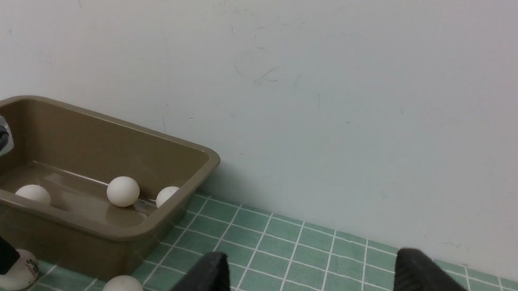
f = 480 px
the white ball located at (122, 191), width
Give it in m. 0.040 metres
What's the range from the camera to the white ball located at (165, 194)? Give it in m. 0.634 metres
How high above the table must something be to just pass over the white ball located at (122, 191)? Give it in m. 0.038 metres
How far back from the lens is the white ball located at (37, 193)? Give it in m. 0.570 metres
